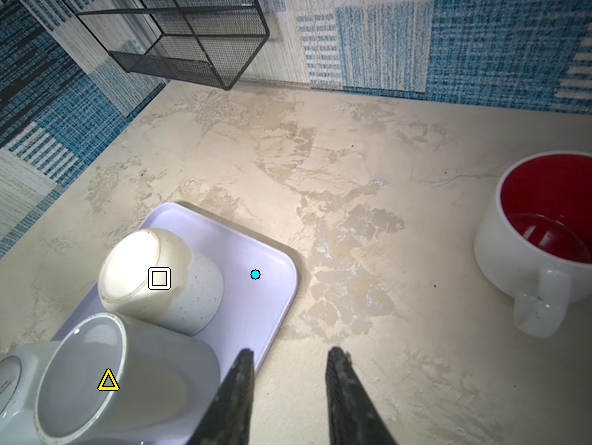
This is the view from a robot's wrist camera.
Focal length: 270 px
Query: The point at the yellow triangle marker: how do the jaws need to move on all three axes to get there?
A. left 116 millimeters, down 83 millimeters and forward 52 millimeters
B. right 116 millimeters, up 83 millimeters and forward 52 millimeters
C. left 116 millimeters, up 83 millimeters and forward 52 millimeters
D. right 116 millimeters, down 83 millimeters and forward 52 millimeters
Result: A
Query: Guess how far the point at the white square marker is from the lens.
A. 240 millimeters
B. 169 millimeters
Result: A
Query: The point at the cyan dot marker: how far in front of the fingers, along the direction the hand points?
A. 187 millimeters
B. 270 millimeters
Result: A
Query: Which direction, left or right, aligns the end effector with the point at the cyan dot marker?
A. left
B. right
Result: A
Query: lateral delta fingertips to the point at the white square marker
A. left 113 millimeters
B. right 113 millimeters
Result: A
